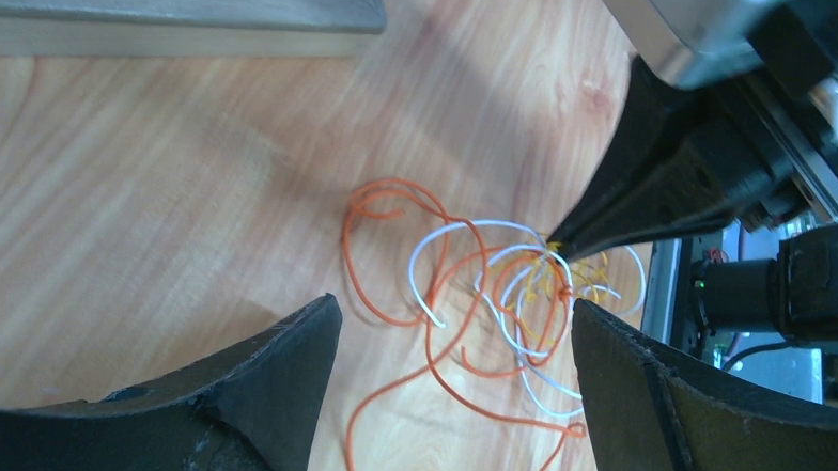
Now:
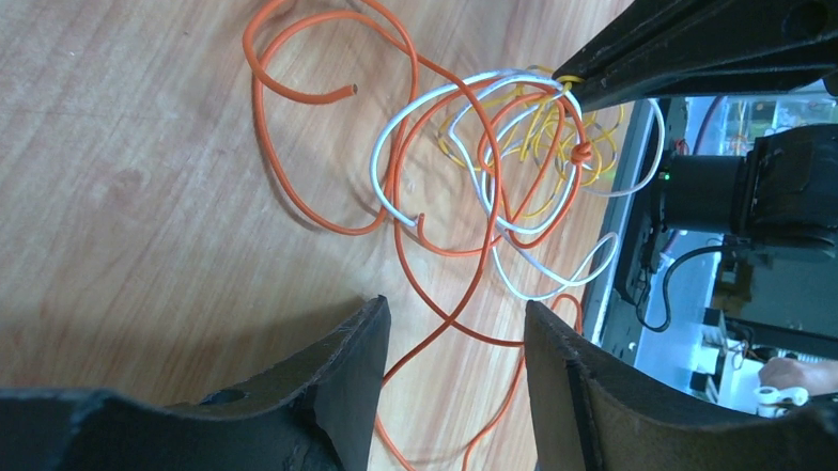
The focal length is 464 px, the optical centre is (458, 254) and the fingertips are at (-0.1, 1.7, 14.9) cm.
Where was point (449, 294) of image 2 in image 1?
[486, 405]
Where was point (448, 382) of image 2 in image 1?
out of view
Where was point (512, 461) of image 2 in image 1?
out of view
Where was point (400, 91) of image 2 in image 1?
[437, 239]
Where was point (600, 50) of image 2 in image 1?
[567, 226]
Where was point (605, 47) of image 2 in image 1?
[569, 224]
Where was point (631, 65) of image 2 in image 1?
[587, 235]
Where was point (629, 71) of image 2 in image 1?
[587, 238]
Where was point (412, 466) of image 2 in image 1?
out of view
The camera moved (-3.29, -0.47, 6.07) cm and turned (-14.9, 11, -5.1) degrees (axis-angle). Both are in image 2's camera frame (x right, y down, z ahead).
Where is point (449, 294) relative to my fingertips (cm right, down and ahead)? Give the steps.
Match in image 1: (486, 405)
Lens distortion: small
With the camera's turn undone = (486, 405) rotated by (14.9, -11, 5.1) degrees = (389, 278)
Parallax in x = 389 − 449 = -60 px
Pixels from centre = 389 − 458 = -69 px
Depth = (focal length × move right − pixels from centre × move ahead) / parallax = (464 × (-3.29) − (-69) × 6.07) / (-60) = (-1526.56 − (-418.83)) / (-60) = -1107.73 / (-60) = 18.5 cm
Right of the camera = (x − centre x) × depth / focal length = (449 − 458) × 18.5 / 464 = -0.4 cm
Down from the camera = (y − centre y) × depth / focal length = (294 − 254) × 18.5 / 464 = 1.6 cm
Offset = (right, down, depth) − fingertips = (-0.4, 1.6, 18.5) − (-0.1, 1.7, 14.9) = (-0.3, -0.1, 3.6) cm
If I closed now, would that point be between the fingertips? no
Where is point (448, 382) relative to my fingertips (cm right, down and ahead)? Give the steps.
Match in image 1: out of view, so can't triangulate
Depth by eye ≈ 19.3 cm
Right of the camera = (x − centre x) × depth / focal length = (448 − 458) × 19.3 / 464 = -0.4 cm
Down from the camera = (y − centre y) × depth / focal length = (382 − 254) × 19.3 / 464 = 5.3 cm
Offset = (right, down, depth) − fingertips = (-0.4, 5.3, 19.3) − (-0.1, 1.7, 14.9) = (-0.3, 3.6, 4.4) cm
If I closed now, would that point be between the fingertips? no
